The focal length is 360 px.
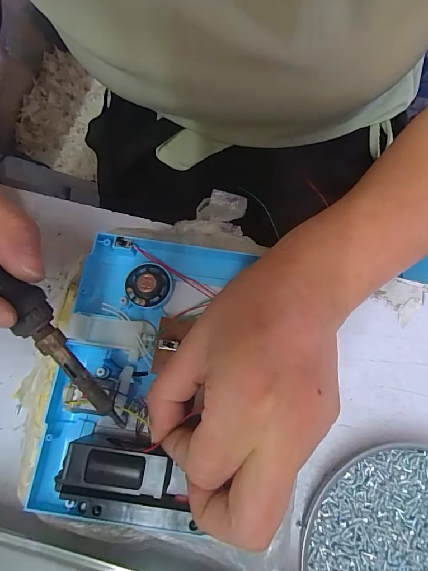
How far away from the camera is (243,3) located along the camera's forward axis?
18.3cm

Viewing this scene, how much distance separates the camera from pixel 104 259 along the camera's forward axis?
24.4 cm

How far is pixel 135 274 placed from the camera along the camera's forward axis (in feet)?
0.786

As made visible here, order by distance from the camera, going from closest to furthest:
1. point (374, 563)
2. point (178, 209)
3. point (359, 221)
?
point (359, 221) < point (374, 563) < point (178, 209)

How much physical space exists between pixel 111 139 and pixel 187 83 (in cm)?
20.2

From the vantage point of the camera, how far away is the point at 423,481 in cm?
22.4

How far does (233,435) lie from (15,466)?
0.600ft

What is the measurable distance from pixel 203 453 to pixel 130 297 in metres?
0.116

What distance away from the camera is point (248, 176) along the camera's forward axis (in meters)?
0.343

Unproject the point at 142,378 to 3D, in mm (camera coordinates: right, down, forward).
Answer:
(-44, 57, 227)

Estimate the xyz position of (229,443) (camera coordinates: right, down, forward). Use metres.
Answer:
(0.007, 0.062, 0.144)

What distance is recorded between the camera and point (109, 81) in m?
0.259

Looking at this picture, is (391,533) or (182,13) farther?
(391,533)

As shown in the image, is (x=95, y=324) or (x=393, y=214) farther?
(x=95, y=324)

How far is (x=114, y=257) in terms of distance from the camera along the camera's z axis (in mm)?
247

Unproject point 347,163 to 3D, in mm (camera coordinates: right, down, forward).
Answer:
(133, -123, 352)

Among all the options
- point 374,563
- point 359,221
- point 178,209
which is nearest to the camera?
point 359,221

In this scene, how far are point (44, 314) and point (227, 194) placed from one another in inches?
5.57

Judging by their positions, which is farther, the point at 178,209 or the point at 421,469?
the point at 178,209

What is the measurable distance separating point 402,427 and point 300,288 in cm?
14.8

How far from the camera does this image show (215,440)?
0.146 metres

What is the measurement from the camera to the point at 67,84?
937 mm

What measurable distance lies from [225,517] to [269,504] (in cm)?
1.9
